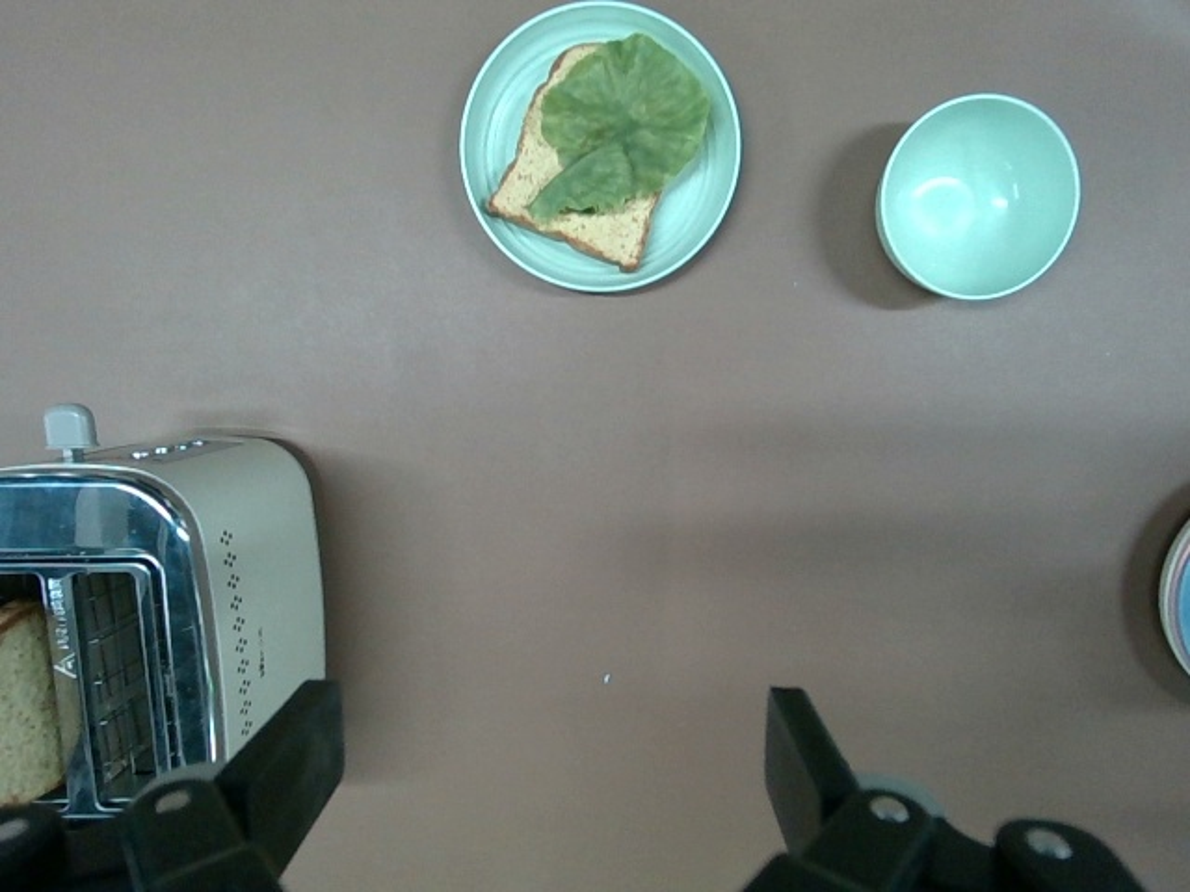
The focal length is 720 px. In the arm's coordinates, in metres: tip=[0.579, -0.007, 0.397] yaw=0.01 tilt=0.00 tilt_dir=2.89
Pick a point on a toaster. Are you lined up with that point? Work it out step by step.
Toaster: pixel (160, 614)
Where the gripper would land: (589, 489)
Offset right in the image ≈ -0.230 m
Offset up in the image ≈ -0.041 m
Image right, in the arm's axes = (cos(yaw), sin(yaw)) = (cos(0.01), sin(0.01)) = (1.000, 0.010)
Image up, in the arm's axes = (-sin(yaw), cos(yaw)) = (-0.010, 1.000)
Move = offset right × image right + offset up × image up = -0.230 × (1.000, 0.010) + (-0.041) × (-0.010, 1.000) = (-0.230, -0.043) m
New position = tip + move = (0.579, -0.007) + (-0.230, -0.043) = (0.349, -0.050) m
Length of the move = √((-0.230)² + (-0.043)²) = 0.234 m
Lined up (within 0.02 m)? 0.234 ≥ 0.02, so no
